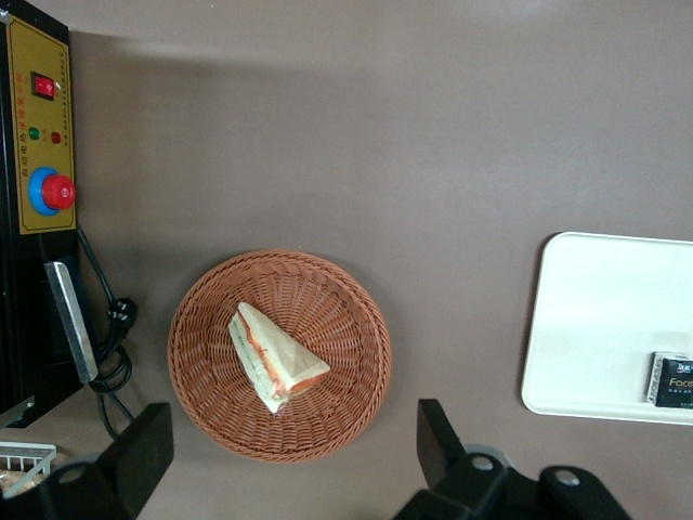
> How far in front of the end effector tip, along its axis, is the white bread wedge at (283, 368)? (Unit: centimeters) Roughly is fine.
31 cm.
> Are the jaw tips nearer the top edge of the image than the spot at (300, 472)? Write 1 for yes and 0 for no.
1.
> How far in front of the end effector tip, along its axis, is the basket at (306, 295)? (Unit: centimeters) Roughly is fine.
41 cm.
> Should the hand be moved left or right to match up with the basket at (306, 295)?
Left.
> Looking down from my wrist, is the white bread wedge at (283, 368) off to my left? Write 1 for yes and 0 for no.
1
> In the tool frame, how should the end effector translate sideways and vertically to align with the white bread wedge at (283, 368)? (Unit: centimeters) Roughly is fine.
Left by 6 cm and down by 12 cm.
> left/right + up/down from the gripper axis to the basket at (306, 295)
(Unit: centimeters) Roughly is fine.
Left by 4 cm and down by 6 cm.
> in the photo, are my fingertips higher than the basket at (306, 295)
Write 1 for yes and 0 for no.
0.
